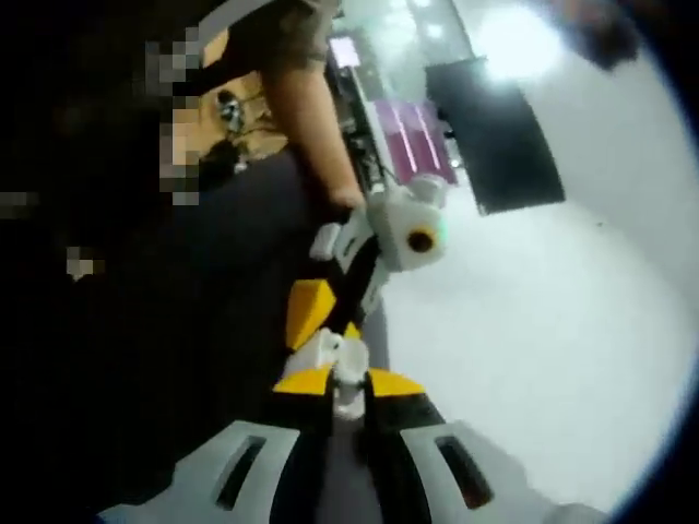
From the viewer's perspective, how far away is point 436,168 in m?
0.680

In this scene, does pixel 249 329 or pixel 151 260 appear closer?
pixel 151 260

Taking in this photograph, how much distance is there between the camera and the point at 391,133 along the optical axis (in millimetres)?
669

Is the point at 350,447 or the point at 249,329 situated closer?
the point at 249,329

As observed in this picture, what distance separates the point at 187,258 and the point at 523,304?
0.994 m

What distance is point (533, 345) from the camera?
57.3 cm

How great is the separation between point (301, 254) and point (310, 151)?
0.445 feet

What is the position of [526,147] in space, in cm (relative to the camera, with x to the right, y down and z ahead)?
(59.2, -38.3, 53.1)

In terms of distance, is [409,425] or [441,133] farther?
[441,133]

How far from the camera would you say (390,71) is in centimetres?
163.8

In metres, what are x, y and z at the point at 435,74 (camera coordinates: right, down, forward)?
(0.313, -0.685, 0.593)

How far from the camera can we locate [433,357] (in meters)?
0.707

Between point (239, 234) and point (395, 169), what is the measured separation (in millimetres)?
656

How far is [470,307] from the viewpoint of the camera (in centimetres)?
80.8

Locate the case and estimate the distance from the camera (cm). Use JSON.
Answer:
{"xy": [321, 353], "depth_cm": 13.3}

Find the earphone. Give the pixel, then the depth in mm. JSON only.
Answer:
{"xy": [347, 370], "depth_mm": 122}

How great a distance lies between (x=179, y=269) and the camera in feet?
0.255

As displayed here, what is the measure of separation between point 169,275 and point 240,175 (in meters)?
0.102

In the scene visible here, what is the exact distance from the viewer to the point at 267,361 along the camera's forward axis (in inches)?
4.78
